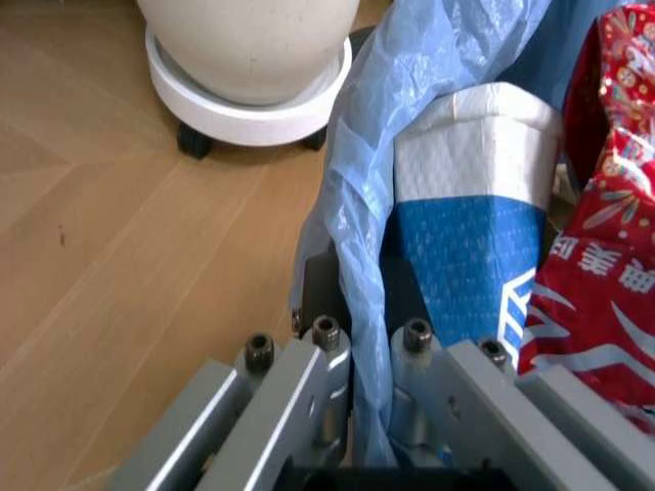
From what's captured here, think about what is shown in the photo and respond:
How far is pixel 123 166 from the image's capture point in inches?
24.01

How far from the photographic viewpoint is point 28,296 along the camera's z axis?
480 millimetres

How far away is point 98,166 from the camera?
0.602m

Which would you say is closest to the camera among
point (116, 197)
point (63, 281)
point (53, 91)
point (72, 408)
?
point (72, 408)

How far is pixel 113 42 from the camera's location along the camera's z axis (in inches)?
30.16

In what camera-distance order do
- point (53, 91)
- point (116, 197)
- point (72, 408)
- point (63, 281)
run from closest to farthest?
point (72, 408) < point (63, 281) < point (116, 197) < point (53, 91)

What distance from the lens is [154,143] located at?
2.115 ft

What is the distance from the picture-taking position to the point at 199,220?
581 millimetres

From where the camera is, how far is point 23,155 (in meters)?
0.588

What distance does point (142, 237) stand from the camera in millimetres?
549

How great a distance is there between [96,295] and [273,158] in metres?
0.353

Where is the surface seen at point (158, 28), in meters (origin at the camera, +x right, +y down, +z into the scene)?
(-0.255, -0.250, 0.506)

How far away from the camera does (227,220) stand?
59.1cm

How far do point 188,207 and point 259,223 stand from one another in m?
0.126

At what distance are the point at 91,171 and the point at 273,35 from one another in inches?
15.27

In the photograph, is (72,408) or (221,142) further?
(221,142)

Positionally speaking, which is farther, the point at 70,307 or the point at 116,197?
the point at 116,197

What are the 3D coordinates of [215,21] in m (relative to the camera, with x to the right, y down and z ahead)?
(-0.152, -0.232, 0.458)

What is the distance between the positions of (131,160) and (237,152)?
194 mm

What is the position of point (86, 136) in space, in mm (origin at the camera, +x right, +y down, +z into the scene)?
(-454, -156, 629)

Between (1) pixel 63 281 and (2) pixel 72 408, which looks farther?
(1) pixel 63 281

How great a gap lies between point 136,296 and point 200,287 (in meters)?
0.092

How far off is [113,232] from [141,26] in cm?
47.7
